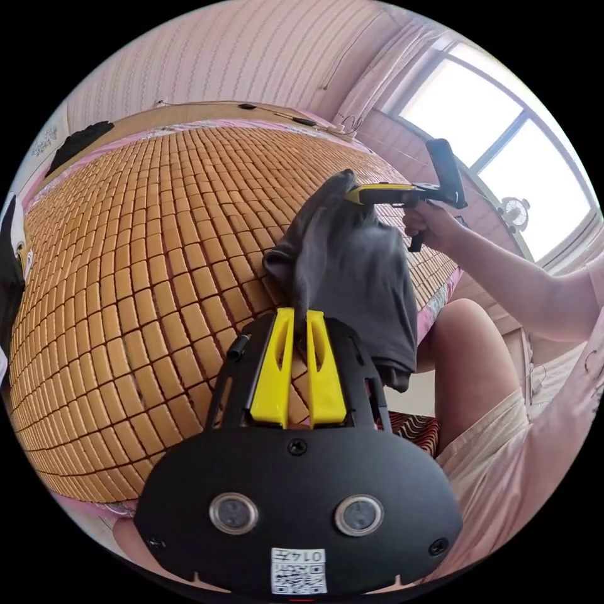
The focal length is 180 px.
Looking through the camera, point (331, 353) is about 0.087 m away.
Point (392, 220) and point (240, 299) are 0.468 m apart.
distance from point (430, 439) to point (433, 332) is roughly 0.262 m
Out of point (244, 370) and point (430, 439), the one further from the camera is point (430, 439).
